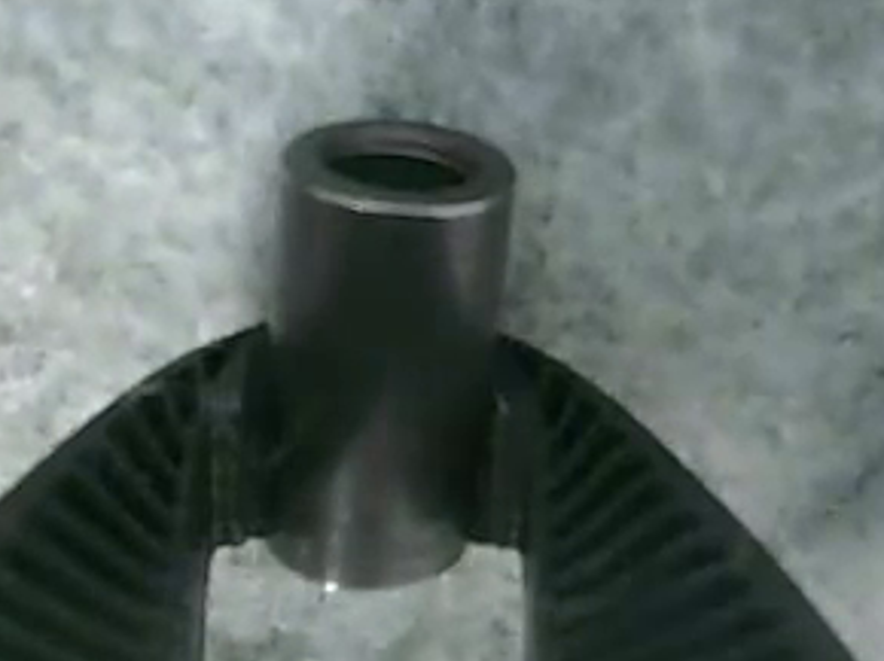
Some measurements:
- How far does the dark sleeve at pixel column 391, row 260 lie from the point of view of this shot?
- about 10.1 centimeters
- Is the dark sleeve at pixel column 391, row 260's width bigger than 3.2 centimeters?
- no
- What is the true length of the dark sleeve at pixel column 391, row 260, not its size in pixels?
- about 3.7 centimeters
